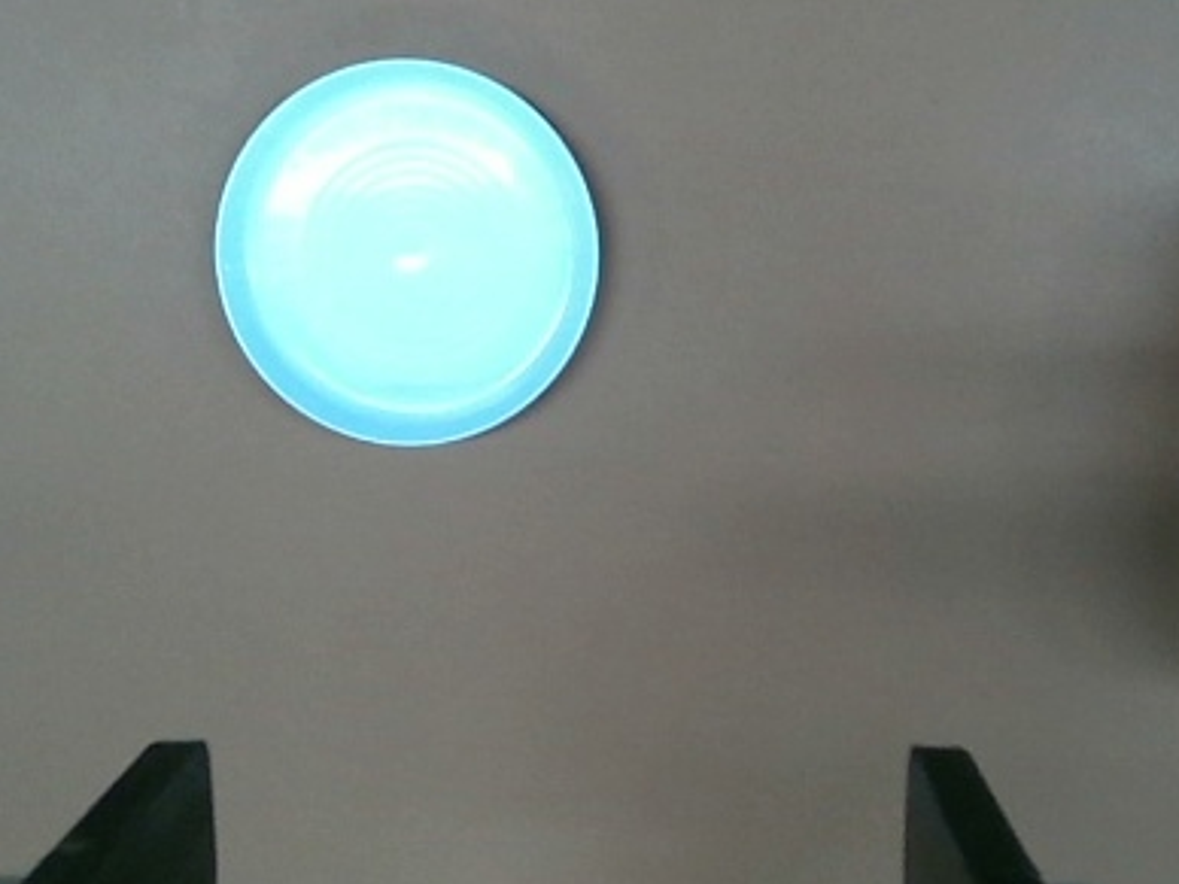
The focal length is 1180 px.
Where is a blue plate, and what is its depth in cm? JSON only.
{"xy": [411, 247], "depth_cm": 57.5}
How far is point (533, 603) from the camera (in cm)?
60.2
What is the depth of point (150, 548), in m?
0.603
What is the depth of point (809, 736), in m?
0.607
